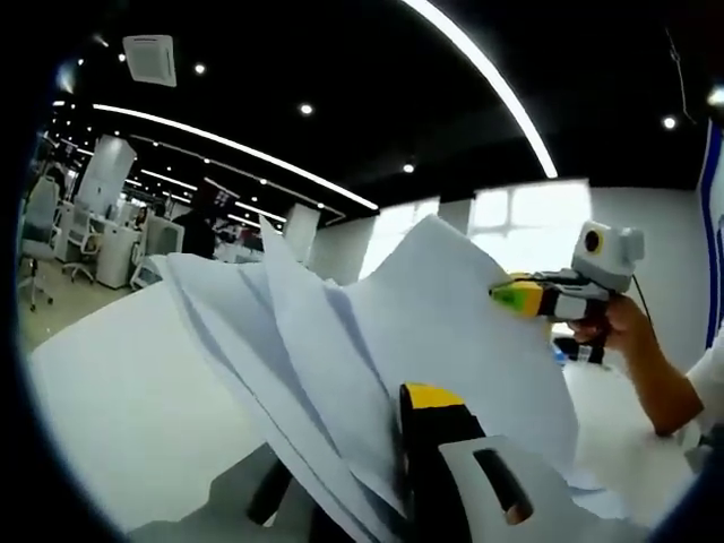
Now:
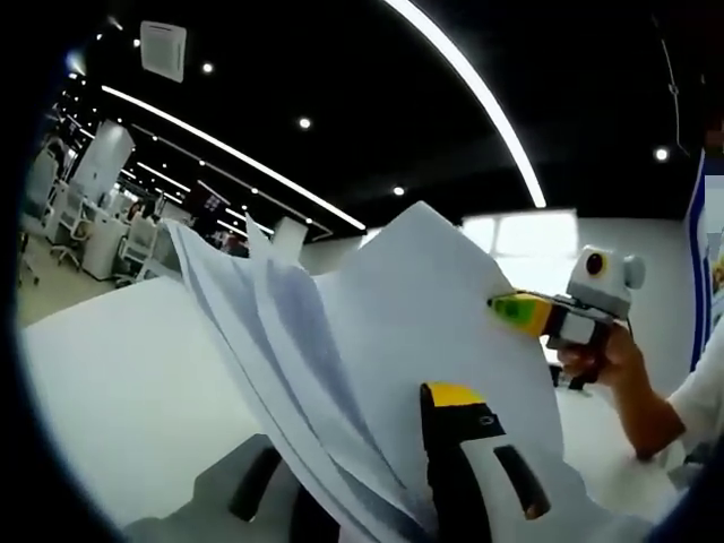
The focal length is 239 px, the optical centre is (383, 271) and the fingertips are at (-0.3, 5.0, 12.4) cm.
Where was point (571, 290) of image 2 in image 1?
[575, 263]
